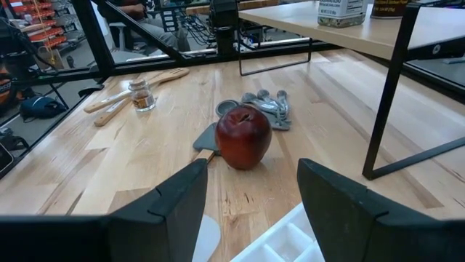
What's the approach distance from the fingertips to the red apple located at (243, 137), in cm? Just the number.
14.4
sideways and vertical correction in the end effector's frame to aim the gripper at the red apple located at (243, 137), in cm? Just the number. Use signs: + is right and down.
[0.1, 4.0]
